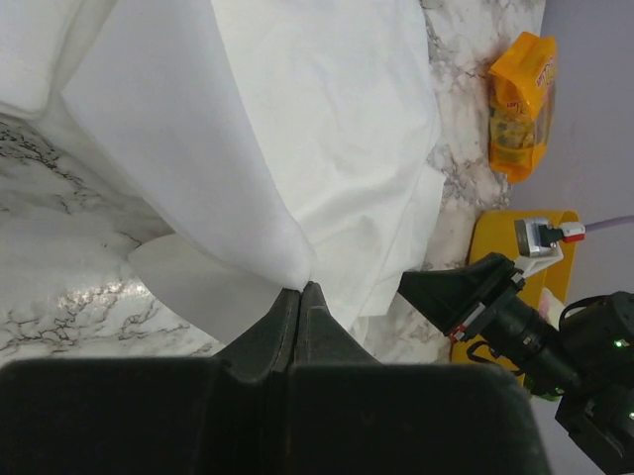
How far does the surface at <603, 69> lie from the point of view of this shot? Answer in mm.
Maybe 684 millimeters.
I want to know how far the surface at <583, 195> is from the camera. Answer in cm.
Somewhere near 70.9 centimeters.
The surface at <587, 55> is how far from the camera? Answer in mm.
Looks like 699 millimeters.
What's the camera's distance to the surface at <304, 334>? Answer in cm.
I'd say 9.2 centimeters.
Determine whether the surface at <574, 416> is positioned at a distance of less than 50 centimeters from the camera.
Yes.
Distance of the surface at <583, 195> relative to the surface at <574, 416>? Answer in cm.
About 49.9 centimeters, straight-line.
